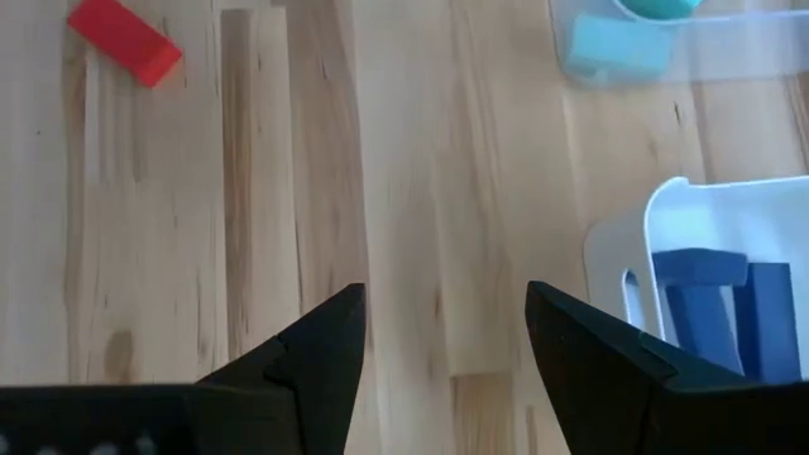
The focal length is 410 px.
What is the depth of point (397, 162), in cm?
26.2
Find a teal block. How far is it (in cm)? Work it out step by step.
Position in the image: (620, 49)
Opposite edges: (569, 45), (669, 60)
Apparent size = √((669 - 569)² + (60 - 45)²) = 101 px
Physical size ≈ 6.7 cm
Distance = focal length · physical size / apparent size = 410 · 6.7 / 101 = 27.2 cm
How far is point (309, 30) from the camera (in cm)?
27.1
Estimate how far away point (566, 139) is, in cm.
26.6
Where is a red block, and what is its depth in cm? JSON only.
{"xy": [108, 24], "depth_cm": 25.8}
